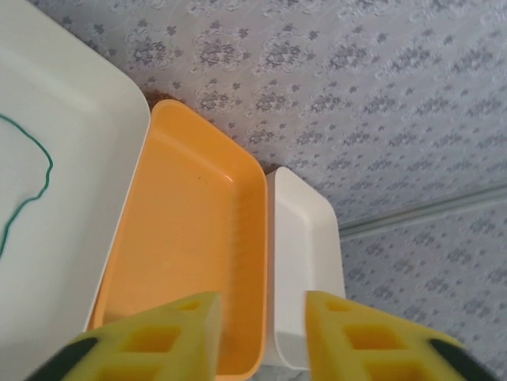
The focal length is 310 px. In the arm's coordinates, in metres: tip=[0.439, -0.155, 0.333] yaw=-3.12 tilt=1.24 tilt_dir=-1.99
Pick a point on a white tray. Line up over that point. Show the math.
White tray: at (62, 91)
Spot straight below the gripper: left of the picture
Error right in the picture ≈ -0.038 m (measured parallel to the ground, though from here the point appears right of the landing spot)
Error up in the picture ≈ 0.289 m
Picture right, in the arm's axes = (cos(yaw), sin(yaw)) = (cos(-3.12), sin(-3.12)) = (-1.000, -0.022)
Picture up, in the arm's axes = (-sin(yaw), cos(yaw)) = (0.022, -1.000)
Move = error right × picture right + error up × picture up = -0.038 × (-1.000, -0.022) + 0.289 × (0.022, -1.000) = (0.044, -0.288) m
Target = tip + move = (0.439, -0.155) + (0.044, -0.288) = (0.483, -0.443) m
Distance to move = √(0.044² + (-0.288)²) = 0.291 m
Lined up before the move (within 0.02 m)? 0.291 ≥ 0.02, so no
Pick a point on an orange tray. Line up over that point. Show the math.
Orange tray: at (192, 234)
Spot straight below the gripper: left of the picture
Error right in the picture ≈ 0.199 m
Error up in the picture ≈ 0.187 m
Picture right, in the arm's axes = (cos(yaw), sin(yaw)) = (cos(-3.12), sin(-3.12)) = (-1.000, -0.022)
Picture up, in the arm's axes = (-sin(yaw), cos(yaw)) = (0.022, -1.000)
Move = error right × picture right + error up × picture up = 0.199 × (-1.000, -0.022) + 0.187 × (0.022, -1.000) = (-0.195, -0.191) m
Target = tip + move = (0.439, -0.155) + (-0.195, -0.191) = (0.244, -0.346) m
Distance to move = √((-0.195)² + (-0.191)²) = 0.273 m
Lined up before the move (within 0.02 m)? 0.273 ≥ 0.02, so no
